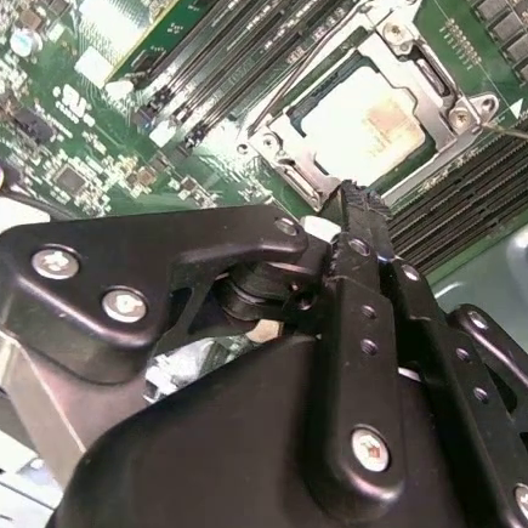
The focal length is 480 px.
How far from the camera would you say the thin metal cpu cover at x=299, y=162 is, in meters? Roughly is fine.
Around 0.21 meters.
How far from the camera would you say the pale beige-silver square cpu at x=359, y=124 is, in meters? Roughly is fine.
Around 0.20 meters.
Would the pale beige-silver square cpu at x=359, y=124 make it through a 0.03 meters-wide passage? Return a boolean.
False
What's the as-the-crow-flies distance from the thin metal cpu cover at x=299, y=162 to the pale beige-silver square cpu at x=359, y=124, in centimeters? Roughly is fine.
The distance is about 3 centimeters.
